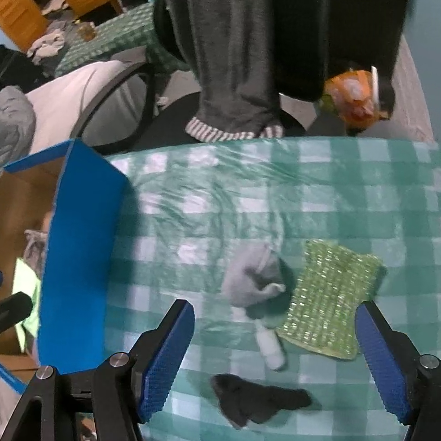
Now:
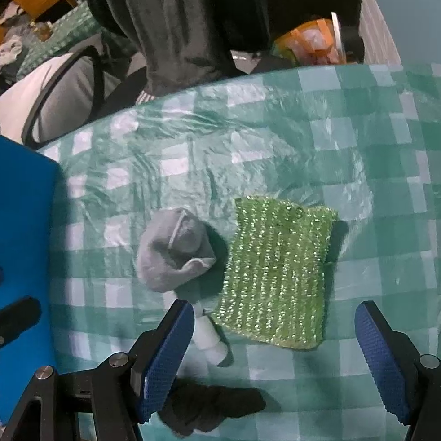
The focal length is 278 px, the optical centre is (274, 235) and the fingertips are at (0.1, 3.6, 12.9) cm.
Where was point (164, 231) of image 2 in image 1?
[254, 260]
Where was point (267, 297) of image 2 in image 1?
[325, 318]
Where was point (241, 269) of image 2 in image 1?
[307, 295]
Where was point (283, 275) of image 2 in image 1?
[338, 303]
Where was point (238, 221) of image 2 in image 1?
[306, 258]
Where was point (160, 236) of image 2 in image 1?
[252, 264]
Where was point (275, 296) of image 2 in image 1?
[331, 317]
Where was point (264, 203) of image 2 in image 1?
[328, 247]
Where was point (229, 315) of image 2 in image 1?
[292, 330]
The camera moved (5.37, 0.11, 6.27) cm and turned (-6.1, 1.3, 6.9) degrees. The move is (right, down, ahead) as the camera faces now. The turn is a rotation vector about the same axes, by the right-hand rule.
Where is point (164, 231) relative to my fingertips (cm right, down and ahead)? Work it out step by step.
Match in image 1: (254, 260)
Lens distortion: too large to triangulate
Depth by eye ≈ 17.8 cm
Right of the camera ≈ -7.5 cm
Down from the camera ≈ -0.3 cm
Offset = (right, down, depth) - fingertips = (-7.5, -0.3, 17.8) - (0.1, 3.6, 12.9) = (-7.6, -3.9, 4.9) cm
If I closed now, would that point be between the fingertips? no
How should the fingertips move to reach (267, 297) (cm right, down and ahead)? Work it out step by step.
Match in image 1: (325, 318)
Lens distortion: small
With the camera's turn undone = (325, 318) rotated by (6.1, -1.3, -6.9) degrees = (325, 280)
Shift in x = 325 - 267 = 58 px
Pixels from centre = 325 - 274 = 51 px
Depth = (focal length × move right - pixels from centre × move ahead) / shift = (278 × 5.37 - 51 × 6.27) / 58 = (1492.86 - 319.77) / 58 = 1173.09 / 58 = 20.2 cm
Right of the camera = (x - centre x) × depth / focal length = (267 - 274) × 20.2 / 278 = -0.5 cm
Down from the camera = (y - centre y) × depth / focal length = (297 - 235) × 20.2 / 278 = 4.5 cm
Offset = (right, down, depth) - fingertips = (-0.5, 4.5, 20.2) - (0.1, 3.6, 12.9) = (-0.6, 0.9, 7.3) cm
If I closed now, would that point be between the fingertips? no
